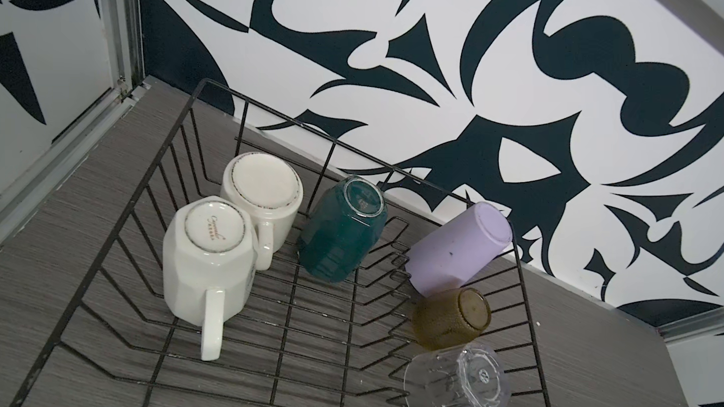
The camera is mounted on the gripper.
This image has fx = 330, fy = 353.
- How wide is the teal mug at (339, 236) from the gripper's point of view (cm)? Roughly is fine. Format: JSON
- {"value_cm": 7}
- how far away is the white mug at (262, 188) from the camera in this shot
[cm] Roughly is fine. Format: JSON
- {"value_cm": 33}
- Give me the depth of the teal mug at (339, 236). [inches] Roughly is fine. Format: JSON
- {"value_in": 14}
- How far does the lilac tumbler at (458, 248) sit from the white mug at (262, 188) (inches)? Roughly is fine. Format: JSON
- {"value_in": 9}
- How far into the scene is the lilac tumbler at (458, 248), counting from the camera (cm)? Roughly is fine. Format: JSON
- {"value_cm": 41}
